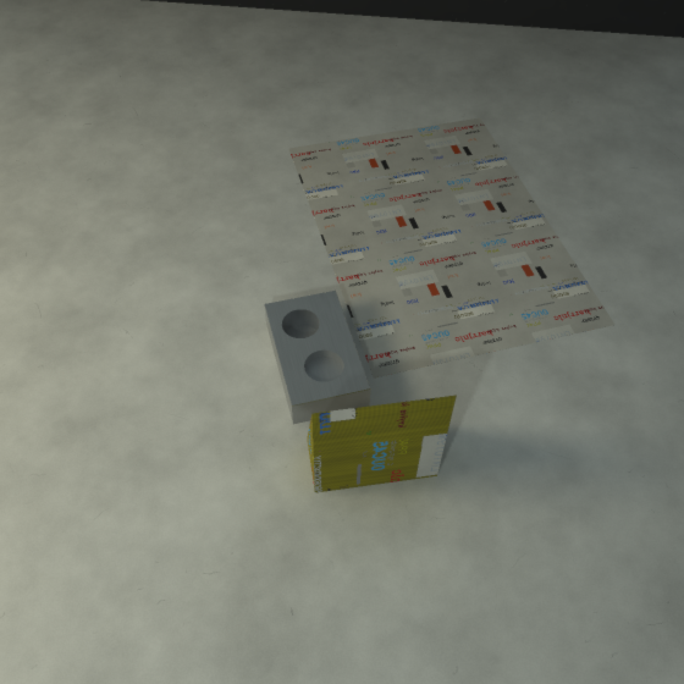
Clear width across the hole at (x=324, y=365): 1.2 inches
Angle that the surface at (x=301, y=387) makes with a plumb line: 90 degrees
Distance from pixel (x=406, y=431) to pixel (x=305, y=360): 4.7 inches
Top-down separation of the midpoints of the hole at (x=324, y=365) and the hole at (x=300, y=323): 1.8 inches
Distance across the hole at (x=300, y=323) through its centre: 1.2 inches
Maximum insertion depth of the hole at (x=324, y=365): 0.3 inches
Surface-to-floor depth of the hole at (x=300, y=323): 0.7 inches
